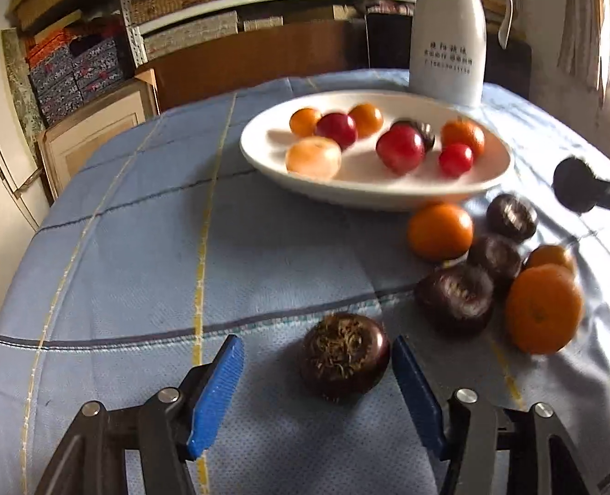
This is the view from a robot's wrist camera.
the dark chestnut near (344,363) observed depth: 105 millimeters
the surface at (137,168) distance to camera: 327 millimeters
depth of the surface at (276,402): 117 millimeters
closest between the surface at (215,350) and the surface at (105,248): The surface at (215,350)
est. distance the surface at (269,30) to the dark chestnut near (344,363): 1214 millimeters
Euclidean distance the surface at (105,248) to the surface at (480,315): 291 millimeters
distance the surface at (552,320) to the surface at (137,168): 441 millimeters
